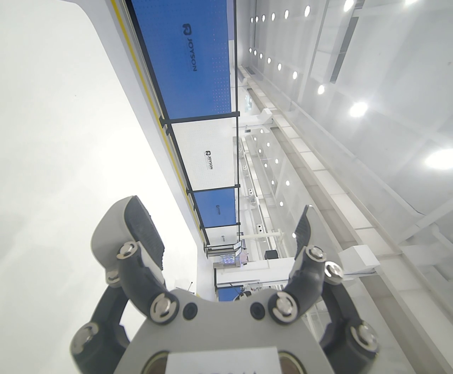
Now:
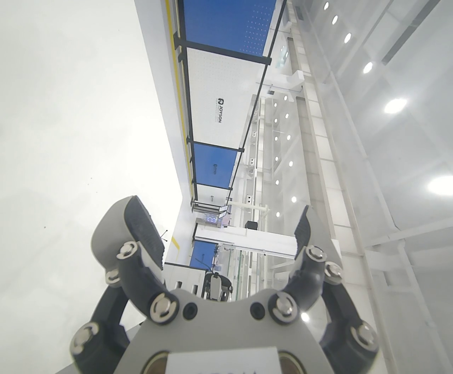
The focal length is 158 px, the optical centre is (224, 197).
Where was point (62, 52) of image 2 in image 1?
[108, 178]
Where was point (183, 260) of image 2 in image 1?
hidden
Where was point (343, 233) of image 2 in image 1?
[369, 236]
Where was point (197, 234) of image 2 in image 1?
[219, 281]
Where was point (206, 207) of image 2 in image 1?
[220, 249]
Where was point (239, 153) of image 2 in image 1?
[236, 188]
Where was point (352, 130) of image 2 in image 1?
[330, 139]
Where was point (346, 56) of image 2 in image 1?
[299, 86]
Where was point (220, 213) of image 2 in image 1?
[235, 251]
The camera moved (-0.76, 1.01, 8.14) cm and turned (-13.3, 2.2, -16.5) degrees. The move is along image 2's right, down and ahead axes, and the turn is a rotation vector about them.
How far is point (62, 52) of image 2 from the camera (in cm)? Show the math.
Same point in image 1: (108, 178)
Lens distortion: too large to triangulate
Estimated depth ≈ 18.1 cm
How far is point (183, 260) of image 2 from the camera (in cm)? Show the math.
Same point in image 1: hidden, so can't triangulate
Estimated depth ≈ 380.1 cm
